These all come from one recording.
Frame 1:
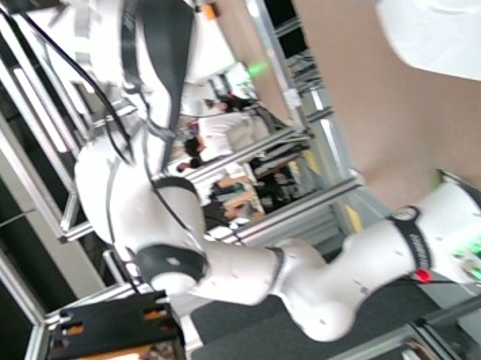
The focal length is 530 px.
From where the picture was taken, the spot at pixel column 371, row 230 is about 1.065 m away.
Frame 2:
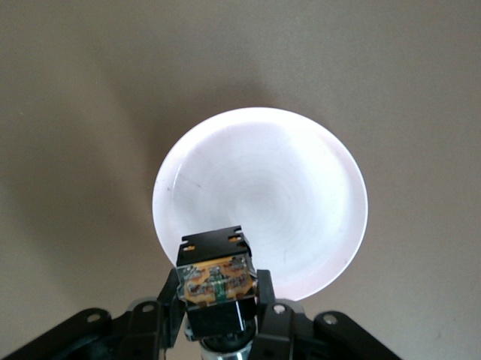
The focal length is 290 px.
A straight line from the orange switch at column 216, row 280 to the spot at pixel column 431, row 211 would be 0.220 m long.
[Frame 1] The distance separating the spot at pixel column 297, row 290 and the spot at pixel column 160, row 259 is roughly 0.388 m.
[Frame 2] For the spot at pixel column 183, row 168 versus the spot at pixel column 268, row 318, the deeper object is the spot at pixel column 183, row 168.
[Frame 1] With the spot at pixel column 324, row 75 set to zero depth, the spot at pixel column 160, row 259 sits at -0.935 m.
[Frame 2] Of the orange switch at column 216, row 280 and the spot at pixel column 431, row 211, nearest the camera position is the orange switch at column 216, row 280.
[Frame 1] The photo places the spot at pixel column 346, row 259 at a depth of 1.032 m.
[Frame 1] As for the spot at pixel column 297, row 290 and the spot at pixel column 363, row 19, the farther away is the spot at pixel column 363, row 19.
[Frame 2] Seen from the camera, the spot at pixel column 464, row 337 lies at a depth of 0.290 m.
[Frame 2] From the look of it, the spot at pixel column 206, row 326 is 0.127 m from the camera.
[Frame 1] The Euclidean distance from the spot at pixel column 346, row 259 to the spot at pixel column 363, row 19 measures 0.506 m.
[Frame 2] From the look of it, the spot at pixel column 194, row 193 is 0.261 m from the camera.
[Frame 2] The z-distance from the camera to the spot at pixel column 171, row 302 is 0.126 m.
